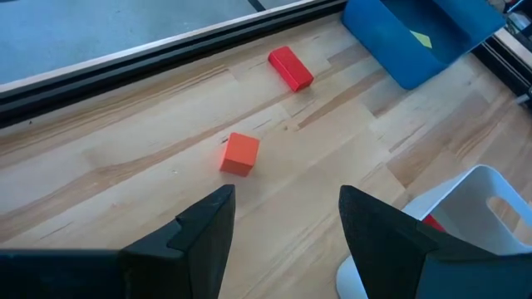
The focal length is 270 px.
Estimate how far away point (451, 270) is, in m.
0.053
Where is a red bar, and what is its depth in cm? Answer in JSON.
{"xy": [283, 59], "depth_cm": 35.1}
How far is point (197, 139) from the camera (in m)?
0.284
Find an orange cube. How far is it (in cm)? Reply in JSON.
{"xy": [241, 152], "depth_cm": 25.7}
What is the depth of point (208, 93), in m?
0.311
